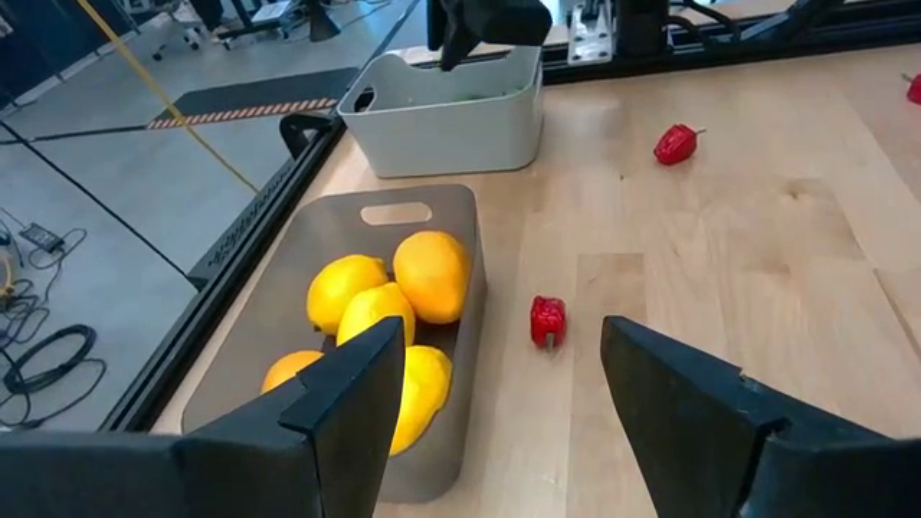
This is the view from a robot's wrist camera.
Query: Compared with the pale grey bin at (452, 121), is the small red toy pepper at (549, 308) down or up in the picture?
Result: Down.
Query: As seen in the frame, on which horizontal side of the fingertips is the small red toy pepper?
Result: Right.
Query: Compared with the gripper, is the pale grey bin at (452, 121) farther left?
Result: Yes.
